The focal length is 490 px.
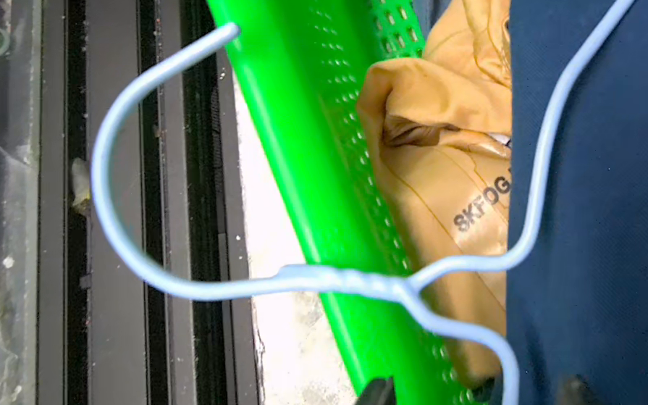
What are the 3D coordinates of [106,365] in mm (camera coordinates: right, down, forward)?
(-81, 58, 241)

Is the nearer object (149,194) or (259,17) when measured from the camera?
(259,17)

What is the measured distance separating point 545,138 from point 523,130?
0.50 inches

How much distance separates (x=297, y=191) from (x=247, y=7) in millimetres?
49

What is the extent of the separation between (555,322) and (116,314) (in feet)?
0.60

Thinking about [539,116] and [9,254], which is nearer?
[539,116]

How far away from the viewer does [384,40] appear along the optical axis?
8.99 inches

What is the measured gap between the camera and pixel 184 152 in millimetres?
243

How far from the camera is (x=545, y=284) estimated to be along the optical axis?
132mm

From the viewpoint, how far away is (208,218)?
0.801ft

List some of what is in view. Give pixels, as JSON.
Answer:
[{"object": "hanger", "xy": [346, 278]}]

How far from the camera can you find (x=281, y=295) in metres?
0.24

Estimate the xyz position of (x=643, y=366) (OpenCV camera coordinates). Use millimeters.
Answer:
(78, 39, 111)

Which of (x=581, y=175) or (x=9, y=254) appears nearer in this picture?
(x=581, y=175)

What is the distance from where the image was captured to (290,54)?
0.14 meters

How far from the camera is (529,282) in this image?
13.6 centimetres

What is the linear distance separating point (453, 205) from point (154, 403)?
0.480 ft

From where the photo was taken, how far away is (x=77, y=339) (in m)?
0.24
